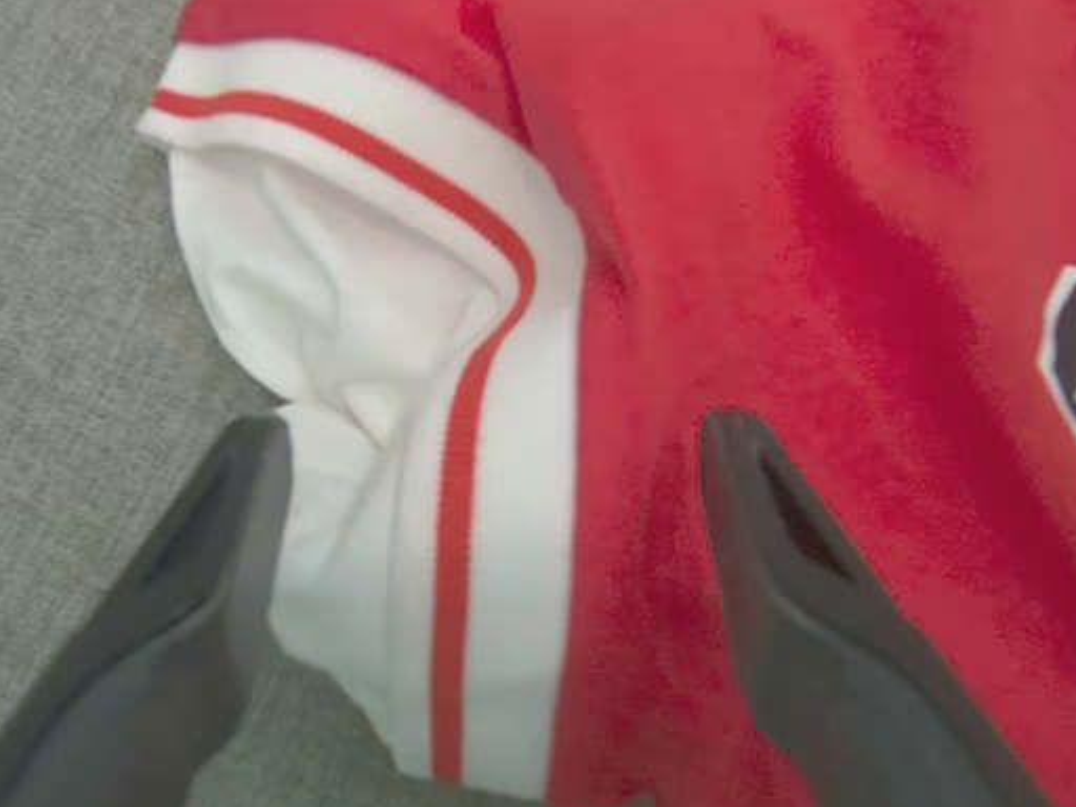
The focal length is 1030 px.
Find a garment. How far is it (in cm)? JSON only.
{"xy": [1009, 61], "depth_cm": 14.0}
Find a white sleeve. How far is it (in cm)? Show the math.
Pixel: (383, 246)
Edge pixels: (324, 46), (524, 796)
Size in the image = √((524 - 324)² + (796 - 46)²) = 776 px
True size ≈ 10.4 cm
Depth = focal length × true size / size in the image = 1030 × 10.4 / 776 = 13.8 cm
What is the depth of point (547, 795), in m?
0.122
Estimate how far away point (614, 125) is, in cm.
13.2
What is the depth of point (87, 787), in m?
0.065
